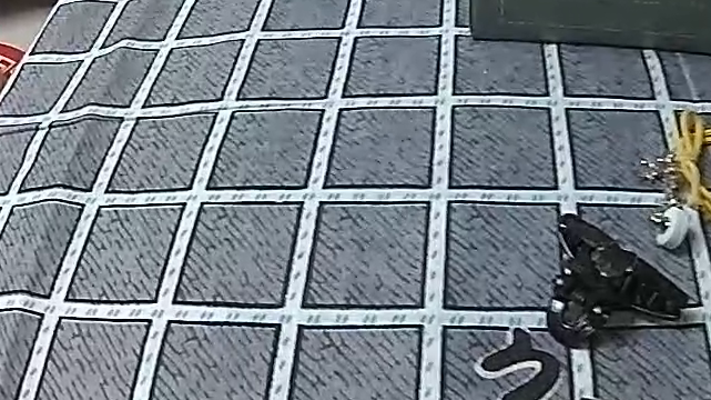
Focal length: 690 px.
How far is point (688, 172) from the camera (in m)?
0.206
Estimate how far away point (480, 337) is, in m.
0.182
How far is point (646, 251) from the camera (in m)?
0.198
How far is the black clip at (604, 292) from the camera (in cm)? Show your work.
True size: about 3.1 cm
Edge pixels: (566, 347), (632, 252)
Apparent size = sqrt((632 - 566)^2 + (347 - 252)^2) = 116 px
Depth = focal length * true size / apparent size = 690 * 3.1 / 116 = 18.4 cm
